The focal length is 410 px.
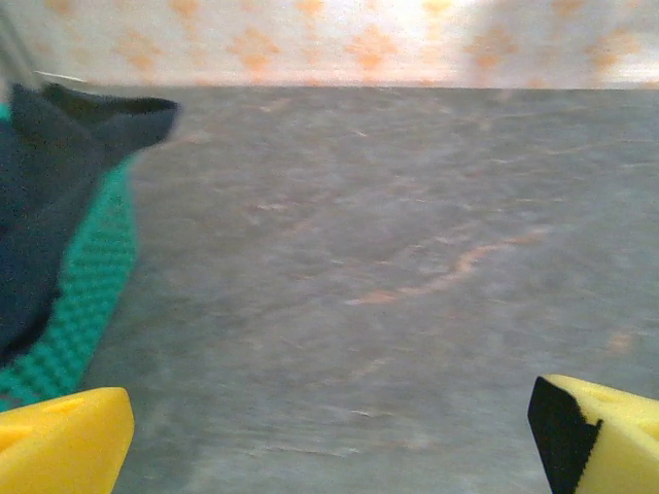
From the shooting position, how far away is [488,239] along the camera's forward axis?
33.3 cm

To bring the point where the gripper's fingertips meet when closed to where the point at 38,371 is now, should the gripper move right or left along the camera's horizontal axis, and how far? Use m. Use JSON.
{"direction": "left", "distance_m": 0.145}

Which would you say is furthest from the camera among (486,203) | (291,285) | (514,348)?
(486,203)

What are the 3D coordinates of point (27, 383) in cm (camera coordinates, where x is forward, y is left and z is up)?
(19.2, 14.2, -6.5)

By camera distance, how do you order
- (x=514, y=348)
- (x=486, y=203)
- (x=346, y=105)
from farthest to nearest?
1. (x=346, y=105)
2. (x=486, y=203)
3. (x=514, y=348)

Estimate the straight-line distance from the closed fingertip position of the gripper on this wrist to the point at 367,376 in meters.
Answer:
0.17

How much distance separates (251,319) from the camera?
0.29 meters

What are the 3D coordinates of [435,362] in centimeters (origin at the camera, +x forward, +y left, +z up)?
(26.4, -7.2, -7.5)

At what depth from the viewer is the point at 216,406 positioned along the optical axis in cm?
24.7

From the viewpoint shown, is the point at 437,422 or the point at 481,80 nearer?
the point at 437,422

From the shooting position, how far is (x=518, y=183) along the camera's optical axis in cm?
37.7

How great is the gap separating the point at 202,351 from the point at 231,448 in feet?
0.22

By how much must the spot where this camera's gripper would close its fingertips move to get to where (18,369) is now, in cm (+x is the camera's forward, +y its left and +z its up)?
(8.9, 14.1, -2.1)

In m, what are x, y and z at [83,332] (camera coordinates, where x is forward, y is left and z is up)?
(0.246, 0.147, -0.052)

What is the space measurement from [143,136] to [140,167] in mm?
189

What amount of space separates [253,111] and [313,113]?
6.9 centimetres

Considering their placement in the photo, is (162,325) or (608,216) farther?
(608,216)

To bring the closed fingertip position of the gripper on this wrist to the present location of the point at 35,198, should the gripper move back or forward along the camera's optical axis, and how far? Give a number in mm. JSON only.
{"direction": "forward", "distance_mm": 94}

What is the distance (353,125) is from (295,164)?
0.09 meters

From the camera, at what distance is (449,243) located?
330mm

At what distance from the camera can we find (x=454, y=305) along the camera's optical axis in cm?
29.2

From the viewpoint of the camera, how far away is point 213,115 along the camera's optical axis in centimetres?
45.9

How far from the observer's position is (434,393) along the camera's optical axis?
9.87 inches

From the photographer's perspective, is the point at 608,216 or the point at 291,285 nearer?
the point at 291,285

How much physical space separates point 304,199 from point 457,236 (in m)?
0.14

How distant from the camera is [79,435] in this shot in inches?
3.01

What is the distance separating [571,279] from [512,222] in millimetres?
66
